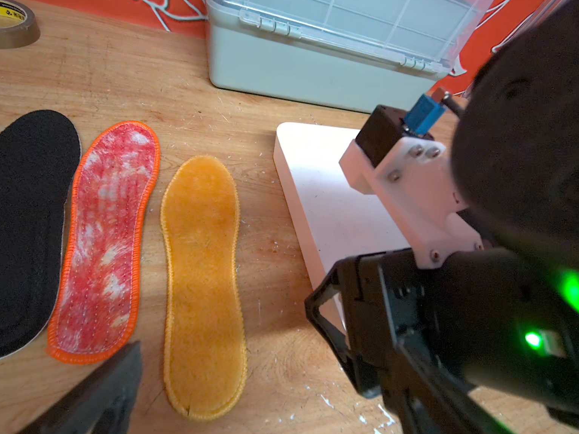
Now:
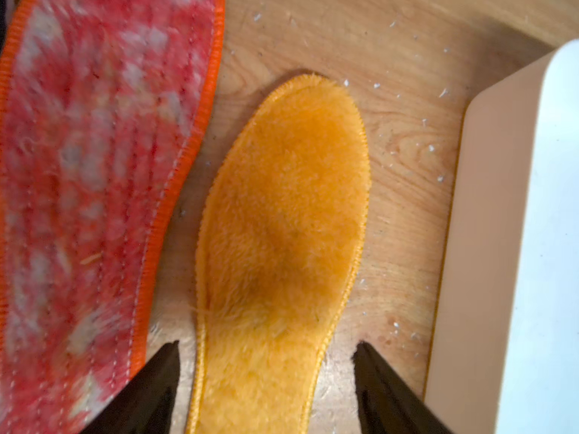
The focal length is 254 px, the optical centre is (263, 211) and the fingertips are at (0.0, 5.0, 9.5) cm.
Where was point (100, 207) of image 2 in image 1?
[115, 206]
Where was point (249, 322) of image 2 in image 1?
[190, 240]
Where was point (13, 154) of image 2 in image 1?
[81, 192]
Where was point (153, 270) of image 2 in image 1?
[140, 225]
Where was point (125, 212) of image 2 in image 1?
[126, 207]
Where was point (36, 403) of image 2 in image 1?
[86, 288]
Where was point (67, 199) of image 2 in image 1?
[101, 205]
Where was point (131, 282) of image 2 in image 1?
[130, 231]
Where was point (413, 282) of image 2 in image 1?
[277, 222]
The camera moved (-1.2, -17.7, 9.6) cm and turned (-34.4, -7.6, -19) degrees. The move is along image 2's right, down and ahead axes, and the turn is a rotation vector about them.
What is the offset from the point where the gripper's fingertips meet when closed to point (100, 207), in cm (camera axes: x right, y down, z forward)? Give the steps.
Same point in image 1: (115, 206)
Lens distortion: small
Corrected for the turn = (115, 206) rotated by (34.4, 7.6, 19) degrees = (163, -20)
Shift in y = -20 - 207 = -227 px
Pixels from centre = -20 - 211 = -231 px
Depth = (focal length * move down - pixels from centre * move ahead) / shift = (254 * (-17.7) - (-231) * 9.6) / (-227) = (-4495.8 - (-2217.6)) / (-227) = -2278.2 / (-227) = 10.0 cm
Right of the camera = (x - centre x) * depth / focal length = (100 - 263) * 10.0 / 254 = -6.4 cm
Down from the camera = (y - centre y) * depth / focal length = (207 - 211) * 10.0 / 254 = -0.2 cm
Offset = (right, down, depth) - fingertips = (-6.4, -0.2, 10.0) - (0.0, 5.0, 9.5) = (-6.4, -5.2, 0.5) cm
Between the fingers? no
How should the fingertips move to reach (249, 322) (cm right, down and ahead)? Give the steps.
Same point in image 1: (190, 240)
Lens distortion: small
Corrected for the turn = (190, 240) rotated by (34.4, 7.6, 19) degrees = (239, 57)
Shift in y = 57 - 322 = -265 px
Pixels from centre = 57 - 211 = -154 px
Depth = (focal length * move down - pixels from centre * move ahead) / shift = (254 * (-17.7) - (-154) * 9.6) / (-265) = (-4495.8 - (-1478.4)) / (-265) = -3017.4 / (-265) = 11.4 cm
Right of the camera: about -0.6 cm
Down from the camera: about 4.7 cm
Offset = (right, down, depth) - fingertips = (-0.6, 4.7, 11.4) - (0.0, 5.0, 9.5) = (-0.6, -0.3, 1.9) cm
Between the fingers? no
